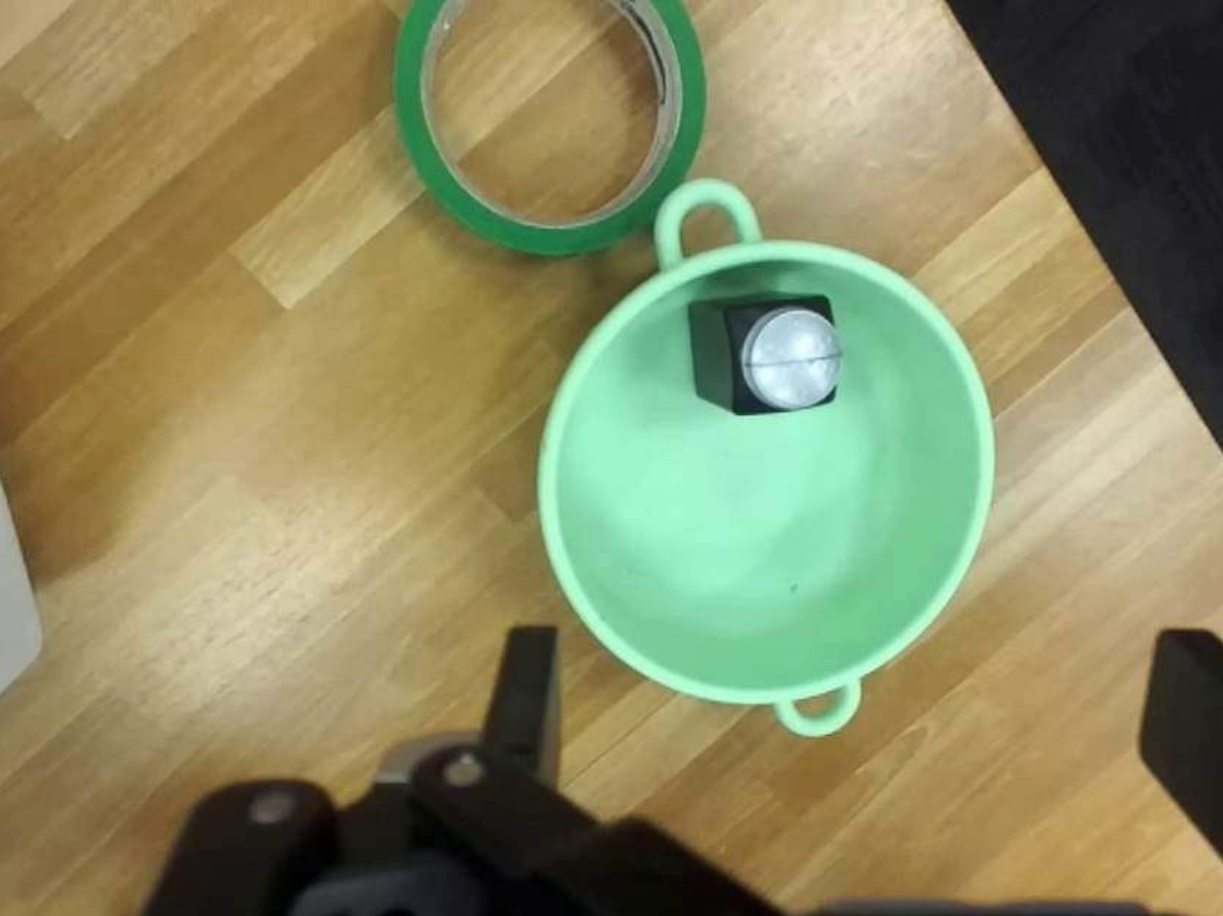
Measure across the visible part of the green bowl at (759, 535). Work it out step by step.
Physical span ≈ 15.3 cm
Edges: (656, 681), (876, 264)
Span in the image = sqrt((876 - 656)^2 + (681 - 264)^2) = 471 px
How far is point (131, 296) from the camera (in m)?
0.356
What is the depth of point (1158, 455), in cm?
43.9
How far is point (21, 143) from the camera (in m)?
0.339
